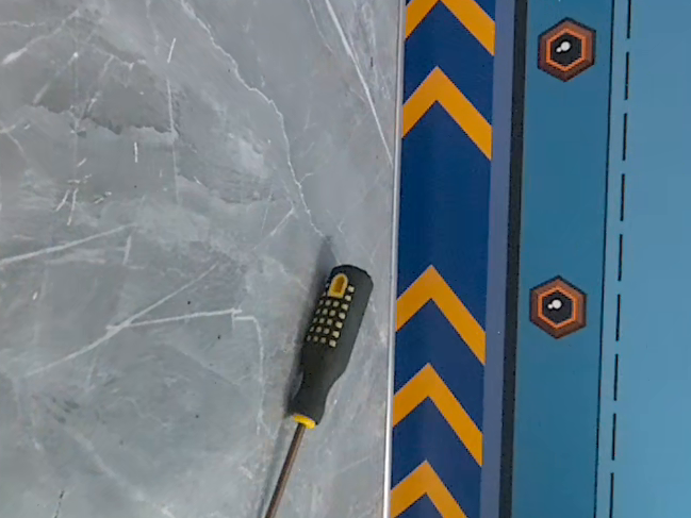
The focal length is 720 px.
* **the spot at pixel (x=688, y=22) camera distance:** 22.5 in
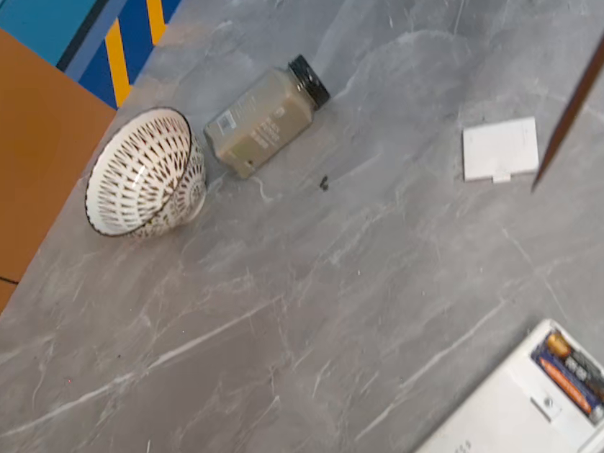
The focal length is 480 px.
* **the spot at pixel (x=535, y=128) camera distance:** 12.5 in
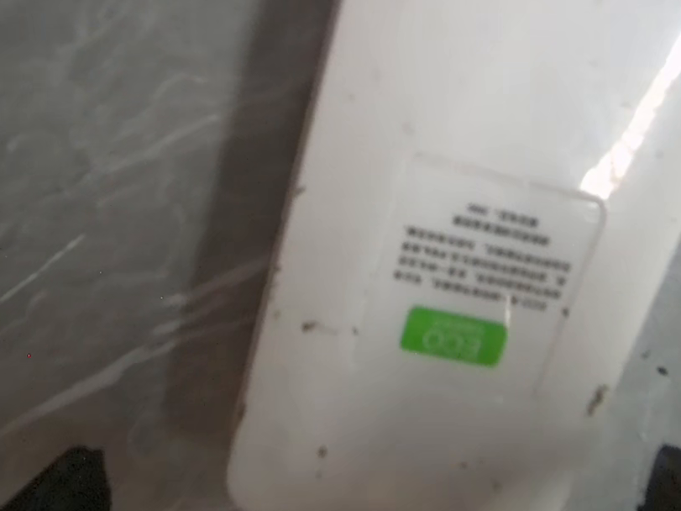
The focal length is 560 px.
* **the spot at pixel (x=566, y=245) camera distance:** 3.2 in
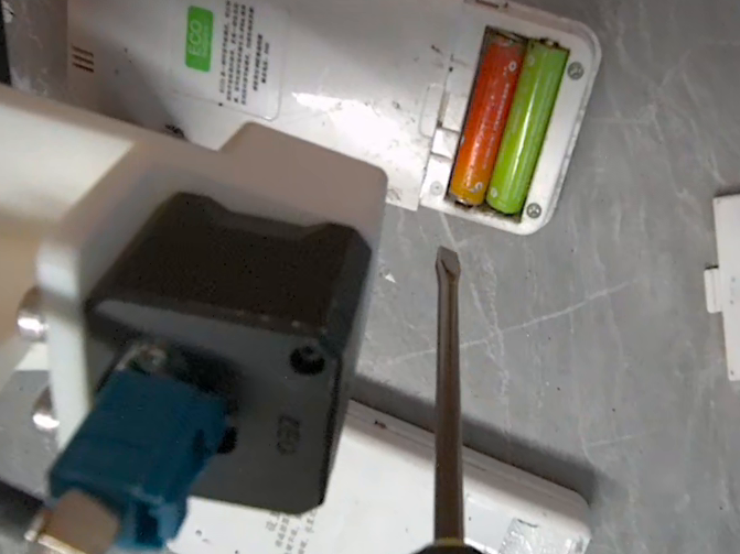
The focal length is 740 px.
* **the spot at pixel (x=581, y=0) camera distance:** 7.7 in
